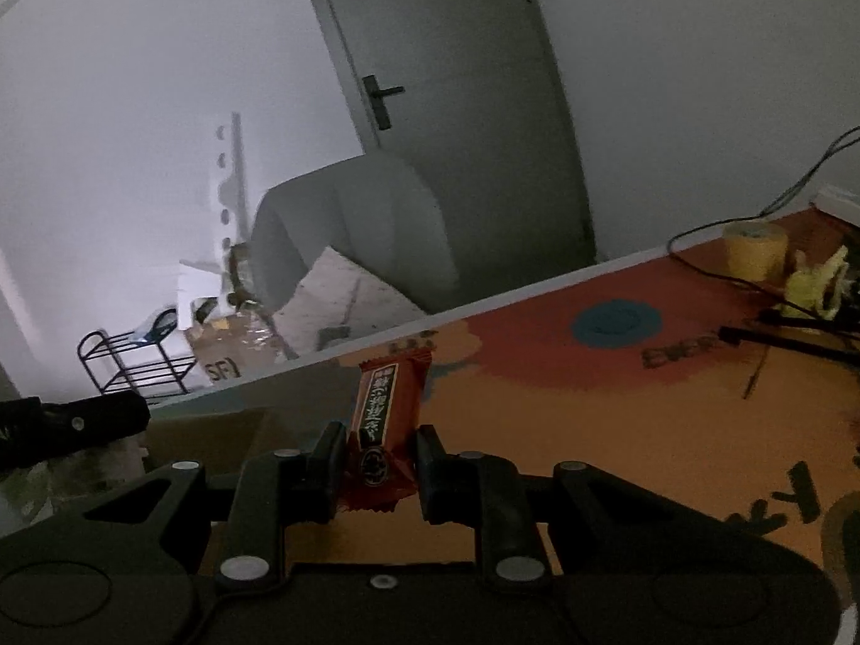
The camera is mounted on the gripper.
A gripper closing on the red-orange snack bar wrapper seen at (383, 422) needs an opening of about 0.7 in.
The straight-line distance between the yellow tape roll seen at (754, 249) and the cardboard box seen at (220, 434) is 20.0 in.
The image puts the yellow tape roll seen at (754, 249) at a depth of 14.1 in.
